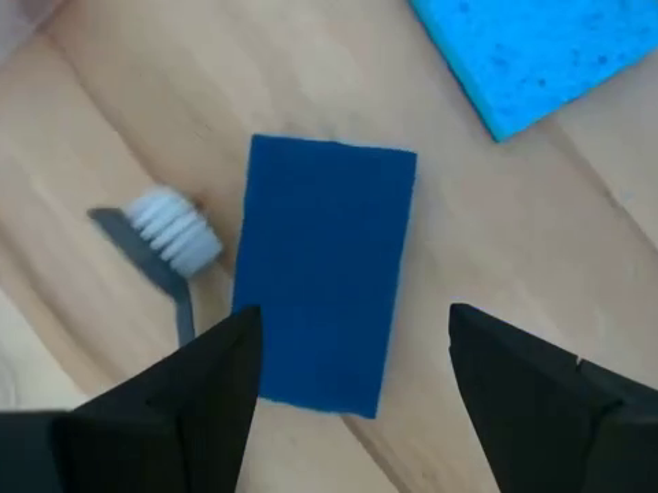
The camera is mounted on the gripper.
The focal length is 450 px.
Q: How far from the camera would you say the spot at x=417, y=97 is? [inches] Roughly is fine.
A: 7
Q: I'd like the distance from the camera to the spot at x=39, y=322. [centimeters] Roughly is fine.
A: 20
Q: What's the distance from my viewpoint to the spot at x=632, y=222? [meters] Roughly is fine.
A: 0.17
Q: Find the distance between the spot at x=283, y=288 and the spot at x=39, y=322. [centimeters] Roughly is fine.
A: 12
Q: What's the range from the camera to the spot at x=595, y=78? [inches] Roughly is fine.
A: 6
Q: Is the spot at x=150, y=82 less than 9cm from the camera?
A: no
